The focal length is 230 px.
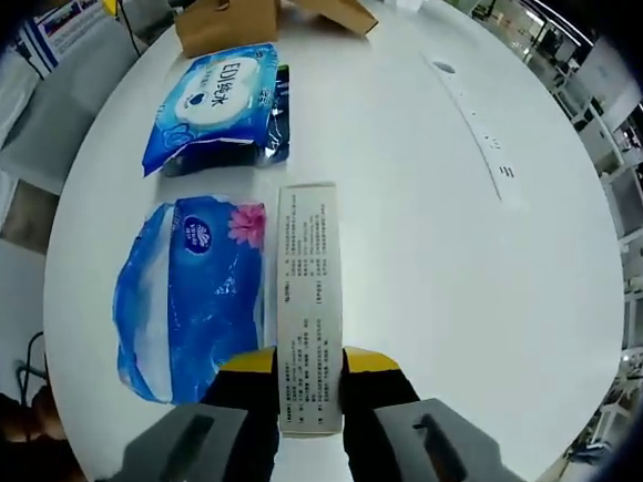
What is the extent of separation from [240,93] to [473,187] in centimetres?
23.3

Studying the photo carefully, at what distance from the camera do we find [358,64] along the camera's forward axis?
24.4 cm

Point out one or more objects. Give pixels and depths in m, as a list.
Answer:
- slim printed carton (309,306): 0.091 m
- white tabletop (420,207): 0.182 m

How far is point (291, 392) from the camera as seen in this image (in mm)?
82

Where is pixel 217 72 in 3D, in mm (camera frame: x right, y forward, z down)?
(-102, 173, -171)

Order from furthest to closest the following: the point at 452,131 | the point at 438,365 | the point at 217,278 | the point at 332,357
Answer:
the point at 452,131 → the point at 438,365 → the point at 217,278 → the point at 332,357

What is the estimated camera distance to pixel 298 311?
9.1cm

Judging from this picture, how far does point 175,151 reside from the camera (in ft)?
0.470

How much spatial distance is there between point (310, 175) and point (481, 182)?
0.176 metres

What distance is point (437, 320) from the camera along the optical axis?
0.156 meters

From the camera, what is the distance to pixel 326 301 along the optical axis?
0.092 meters

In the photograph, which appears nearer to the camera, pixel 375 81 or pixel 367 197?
pixel 367 197

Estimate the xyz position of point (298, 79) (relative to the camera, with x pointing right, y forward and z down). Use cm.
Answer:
(-2.4, 22.7, -19.1)

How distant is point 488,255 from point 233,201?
227 mm

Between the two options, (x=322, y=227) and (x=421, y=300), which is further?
(x=421, y=300)

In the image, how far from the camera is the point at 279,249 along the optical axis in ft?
0.319

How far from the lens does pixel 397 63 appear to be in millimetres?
253

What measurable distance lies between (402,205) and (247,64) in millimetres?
202
